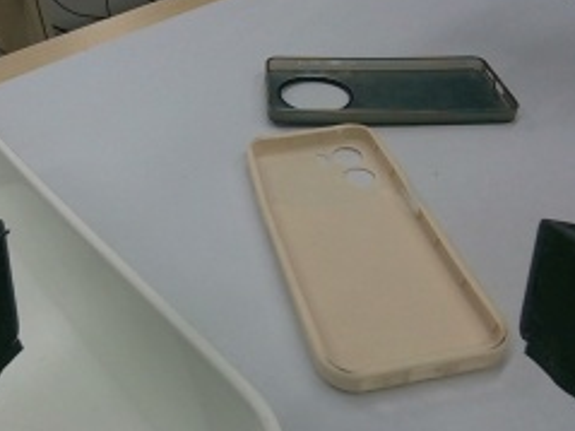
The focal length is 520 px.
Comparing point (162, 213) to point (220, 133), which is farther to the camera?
point (220, 133)

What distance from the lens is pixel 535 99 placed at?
392 mm

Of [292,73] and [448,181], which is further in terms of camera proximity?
[292,73]

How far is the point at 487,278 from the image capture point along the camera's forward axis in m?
0.265

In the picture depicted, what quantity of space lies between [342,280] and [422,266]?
41 millimetres

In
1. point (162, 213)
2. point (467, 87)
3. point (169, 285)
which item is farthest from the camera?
point (467, 87)

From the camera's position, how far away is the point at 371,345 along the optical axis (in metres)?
0.231

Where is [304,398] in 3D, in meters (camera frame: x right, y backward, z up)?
(0.006, -0.211, -0.073)

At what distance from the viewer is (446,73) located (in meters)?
0.411

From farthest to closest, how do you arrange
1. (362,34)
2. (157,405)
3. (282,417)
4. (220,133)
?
(362,34)
(220,133)
(282,417)
(157,405)

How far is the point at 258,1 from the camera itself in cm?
52.5

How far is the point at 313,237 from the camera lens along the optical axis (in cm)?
28.0

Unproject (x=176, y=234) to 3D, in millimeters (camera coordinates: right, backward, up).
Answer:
(-60, -277, -10)

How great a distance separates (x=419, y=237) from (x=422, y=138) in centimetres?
9.5

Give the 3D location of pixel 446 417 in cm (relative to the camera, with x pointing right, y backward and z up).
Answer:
(6.0, -20.9, -7.7)

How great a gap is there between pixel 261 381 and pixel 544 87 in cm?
31.8

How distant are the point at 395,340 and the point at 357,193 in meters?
0.099

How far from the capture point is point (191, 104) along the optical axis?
377mm

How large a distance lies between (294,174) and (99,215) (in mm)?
118

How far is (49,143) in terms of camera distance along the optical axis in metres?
0.336

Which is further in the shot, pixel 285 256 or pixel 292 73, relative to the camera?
pixel 292 73

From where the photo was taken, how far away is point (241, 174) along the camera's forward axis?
0.319m

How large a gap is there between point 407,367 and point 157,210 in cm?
15.5
